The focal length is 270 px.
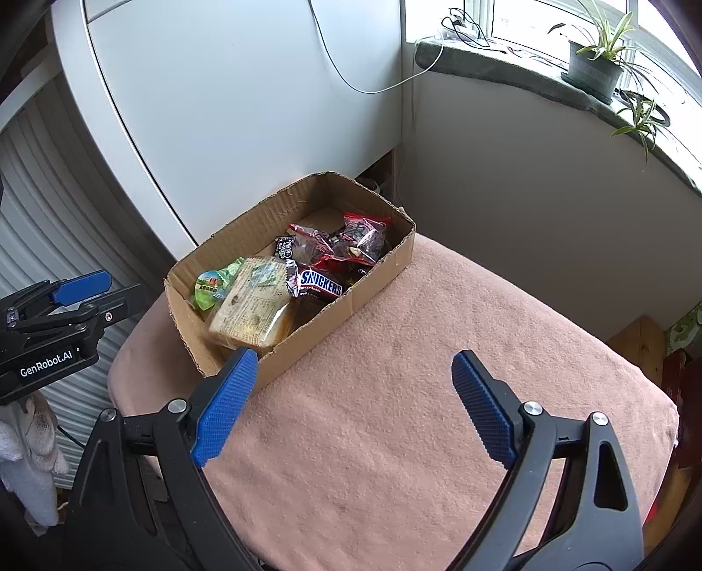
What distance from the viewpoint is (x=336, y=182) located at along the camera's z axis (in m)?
0.344

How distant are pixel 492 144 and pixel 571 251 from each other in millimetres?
369

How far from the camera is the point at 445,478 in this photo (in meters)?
0.187

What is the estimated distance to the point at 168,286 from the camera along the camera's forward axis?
25.8cm

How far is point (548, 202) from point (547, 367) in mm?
504

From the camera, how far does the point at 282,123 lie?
0.380 metres

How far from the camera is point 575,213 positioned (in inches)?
19.35

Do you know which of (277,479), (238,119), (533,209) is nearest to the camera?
(277,479)

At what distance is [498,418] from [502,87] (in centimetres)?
63.7

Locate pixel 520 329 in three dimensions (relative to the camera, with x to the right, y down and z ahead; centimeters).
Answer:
(18.9, 5.9, 26.0)

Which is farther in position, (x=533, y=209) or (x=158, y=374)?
(x=533, y=209)

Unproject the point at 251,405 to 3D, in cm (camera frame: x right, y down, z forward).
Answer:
(-10.2, 12.9, 23.9)

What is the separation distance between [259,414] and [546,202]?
2.414 ft

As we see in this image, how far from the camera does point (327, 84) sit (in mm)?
399

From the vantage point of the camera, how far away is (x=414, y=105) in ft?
1.955

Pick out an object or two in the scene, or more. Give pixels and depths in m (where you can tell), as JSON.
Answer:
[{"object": "shallow cardboard box", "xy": [377, 281], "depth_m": 0.274}, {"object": "wrapped bread loaf", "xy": [249, 302], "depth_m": 0.260}, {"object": "potted plant", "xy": [592, 70]}, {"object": "green jelly cup", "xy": [208, 286], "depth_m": 0.294}, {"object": "white cabinet", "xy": [241, 88], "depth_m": 0.285}]

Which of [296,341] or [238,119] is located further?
[238,119]

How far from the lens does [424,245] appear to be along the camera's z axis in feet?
1.098
